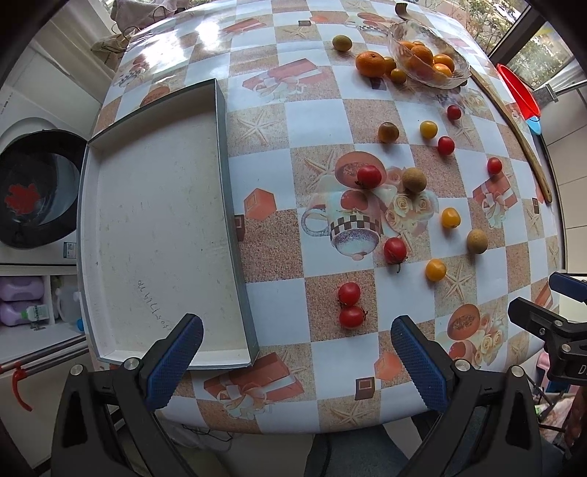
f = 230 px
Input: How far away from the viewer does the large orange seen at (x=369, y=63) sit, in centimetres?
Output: 18.8 cm.
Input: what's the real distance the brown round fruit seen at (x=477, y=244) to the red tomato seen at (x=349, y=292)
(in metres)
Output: They're about 0.149 m apart.
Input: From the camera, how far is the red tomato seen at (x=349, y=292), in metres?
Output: The camera is 0.188 m from the red tomato seen at (x=349, y=292).
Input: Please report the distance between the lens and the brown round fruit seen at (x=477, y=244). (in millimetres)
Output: 179 mm or so.
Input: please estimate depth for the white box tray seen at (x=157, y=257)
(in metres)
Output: I'd estimate 0.204 m.
